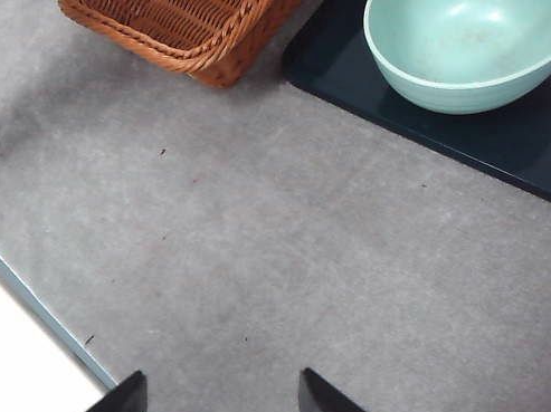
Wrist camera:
As shown by the wrist cam, the gripper reaches the bowl near column 463, row 50 in aim by moving up.
The plate near column 524, row 128 is located 0.286 meters from the end effector's fingertips.
The bowl near column 463, row 50 appears at a camera distance of 0.338 meters.
